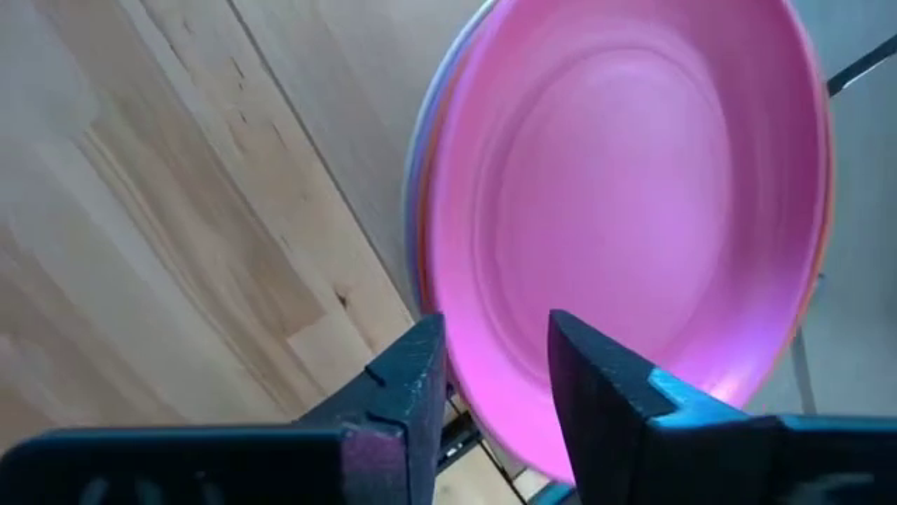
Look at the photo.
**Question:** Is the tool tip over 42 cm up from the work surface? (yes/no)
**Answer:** No

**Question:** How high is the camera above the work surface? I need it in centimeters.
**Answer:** 32.1

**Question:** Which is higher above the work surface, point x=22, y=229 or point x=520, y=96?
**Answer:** point x=520, y=96

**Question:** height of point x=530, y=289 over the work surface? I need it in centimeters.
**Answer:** 18.4

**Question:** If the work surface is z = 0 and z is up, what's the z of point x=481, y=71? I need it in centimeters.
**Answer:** 19.7

